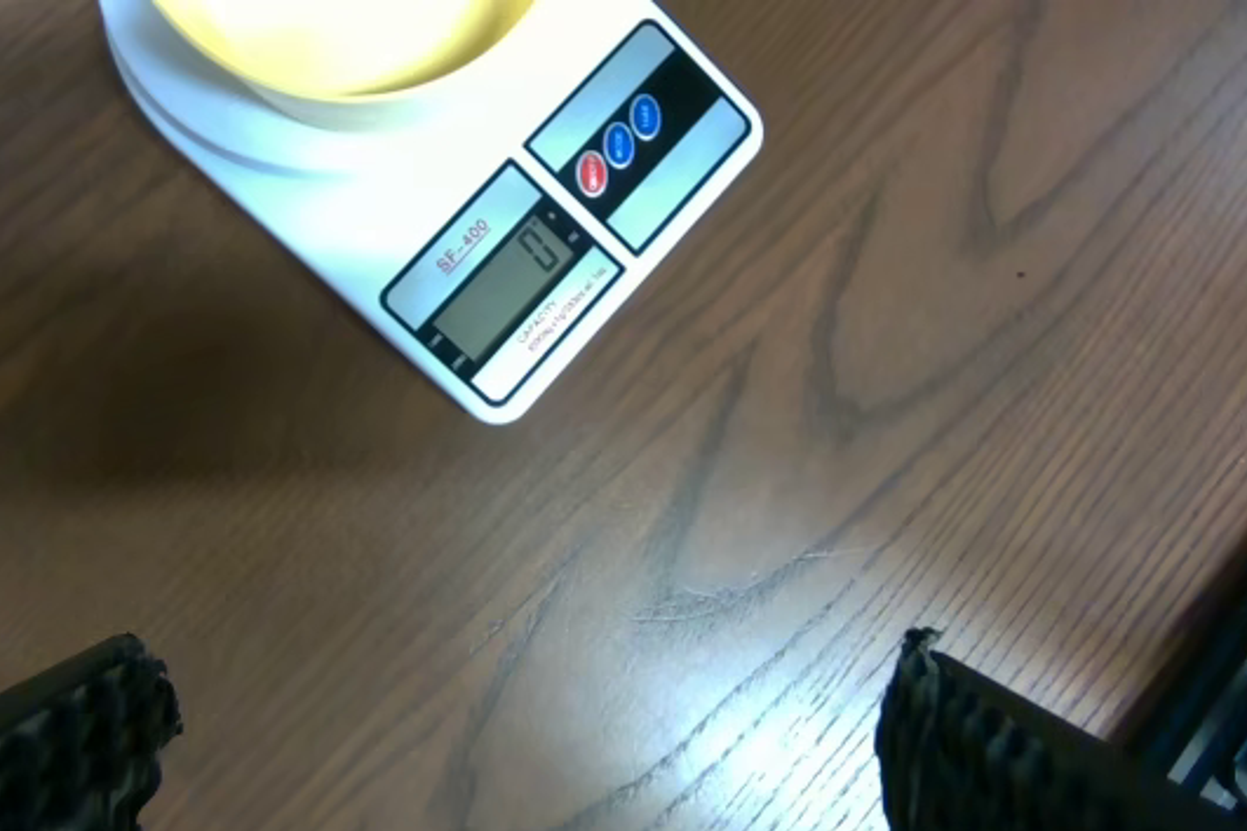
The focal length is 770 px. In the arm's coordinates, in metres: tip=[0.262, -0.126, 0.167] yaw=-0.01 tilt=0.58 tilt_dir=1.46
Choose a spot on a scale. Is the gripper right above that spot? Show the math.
Scale: at (487, 219)
Spot straight below the gripper: (492, 579)
Offset right in the picture ≈ -0.004 m
Offset up in the picture ≈ 0.122 m
Picture right, in the arm's axes = (cos(yaw), sin(yaw)) = (cos(-0.01), sin(-0.01)) = (1.000, -0.010)
Picture up, in the arm's axes = (-sin(yaw), cos(yaw)) = (0.010, 1.000)
Move = offset right × picture right + offset up × picture up = -0.004 × (1.000, -0.010) + 0.122 × (0.010, 1.000) = (-0.003, 0.122) m
Goal = tip + move = (0.262, -0.126) + (-0.003, 0.122) = (0.259, -0.004) m
Distance to move = √((-0.003)² + 0.122²) = 0.122 m
Lined up (within 0.02 m)? 0.122 ≥ 0.02, so no
